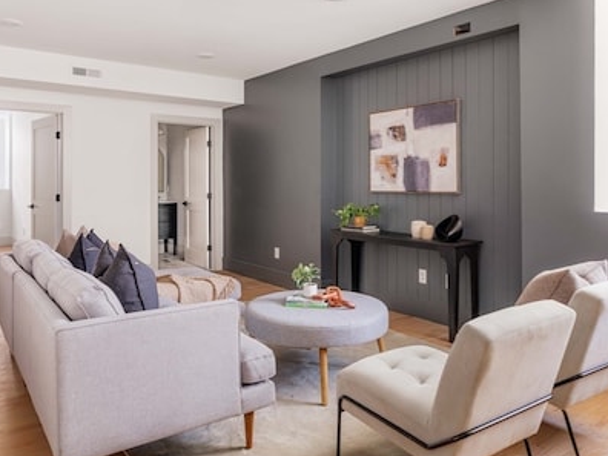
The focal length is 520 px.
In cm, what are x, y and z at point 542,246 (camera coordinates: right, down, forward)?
(159, 12, 345)

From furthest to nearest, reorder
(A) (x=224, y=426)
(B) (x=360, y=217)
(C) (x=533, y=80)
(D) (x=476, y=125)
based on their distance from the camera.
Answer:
(B) (x=360, y=217)
(D) (x=476, y=125)
(C) (x=533, y=80)
(A) (x=224, y=426)

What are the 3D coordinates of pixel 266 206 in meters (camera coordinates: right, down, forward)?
(-0.45, -0.26, 6.22)

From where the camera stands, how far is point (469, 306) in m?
4.16

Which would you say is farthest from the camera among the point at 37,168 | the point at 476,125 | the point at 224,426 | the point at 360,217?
the point at 37,168

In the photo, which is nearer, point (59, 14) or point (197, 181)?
point (59, 14)

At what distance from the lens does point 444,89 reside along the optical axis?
14.1ft

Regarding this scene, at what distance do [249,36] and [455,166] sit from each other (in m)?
2.14

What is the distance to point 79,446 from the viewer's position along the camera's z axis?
1864 millimetres

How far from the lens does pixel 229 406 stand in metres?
2.20

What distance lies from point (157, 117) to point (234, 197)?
1.40 m

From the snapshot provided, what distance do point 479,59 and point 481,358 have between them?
310 centimetres

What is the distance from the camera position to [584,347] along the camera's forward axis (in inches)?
83.1

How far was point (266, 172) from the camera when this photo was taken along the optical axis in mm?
6201

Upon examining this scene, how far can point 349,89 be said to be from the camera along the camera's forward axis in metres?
5.30

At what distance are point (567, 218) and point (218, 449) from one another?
2502mm

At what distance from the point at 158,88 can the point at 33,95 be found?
4.32 feet

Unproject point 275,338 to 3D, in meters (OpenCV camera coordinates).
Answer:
(-0.16, 0.61, 2.91)

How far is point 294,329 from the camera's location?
2.85 meters

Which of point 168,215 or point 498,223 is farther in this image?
point 168,215

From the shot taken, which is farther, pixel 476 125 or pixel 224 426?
pixel 476 125

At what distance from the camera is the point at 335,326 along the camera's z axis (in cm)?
283

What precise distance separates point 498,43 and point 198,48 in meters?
2.76
